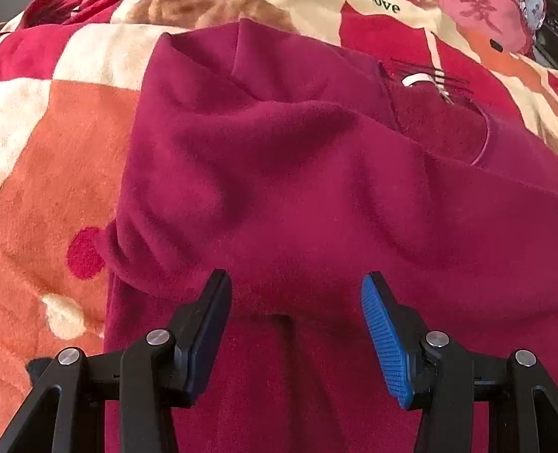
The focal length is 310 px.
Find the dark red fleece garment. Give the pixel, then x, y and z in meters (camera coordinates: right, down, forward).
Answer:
(300, 188), at (0.011, -0.021, 0.169)

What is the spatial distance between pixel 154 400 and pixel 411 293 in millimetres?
137

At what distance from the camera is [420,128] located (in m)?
0.194

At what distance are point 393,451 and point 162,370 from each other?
0.128 meters

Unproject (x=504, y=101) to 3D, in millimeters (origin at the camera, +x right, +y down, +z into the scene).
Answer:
(300, -162, 311)

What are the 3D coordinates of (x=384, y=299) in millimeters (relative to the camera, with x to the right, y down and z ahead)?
(35, 25, 98)

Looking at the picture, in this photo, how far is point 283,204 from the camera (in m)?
0.167

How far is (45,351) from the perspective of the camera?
12.7cm

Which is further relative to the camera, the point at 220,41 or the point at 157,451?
the point at 220,41

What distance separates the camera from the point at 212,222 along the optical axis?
15.9cm

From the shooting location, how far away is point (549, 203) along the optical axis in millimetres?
172

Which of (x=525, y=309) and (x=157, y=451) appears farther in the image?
(x=525, y=309)

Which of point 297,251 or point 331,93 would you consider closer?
point 297,251

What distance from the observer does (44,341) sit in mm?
130

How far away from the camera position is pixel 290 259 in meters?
0.159

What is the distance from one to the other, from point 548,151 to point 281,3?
0.317m

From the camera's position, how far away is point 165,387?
0.067 meters

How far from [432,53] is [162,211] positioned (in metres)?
0.373
